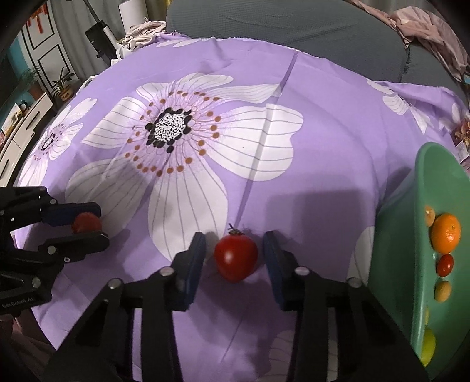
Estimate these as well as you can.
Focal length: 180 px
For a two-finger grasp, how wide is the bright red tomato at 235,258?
2.9 centimetres

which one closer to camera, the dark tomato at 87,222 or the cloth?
the dark tomato

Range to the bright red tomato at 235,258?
10.0 centimetres

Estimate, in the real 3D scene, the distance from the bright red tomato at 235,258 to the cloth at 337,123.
14.8 centimetres

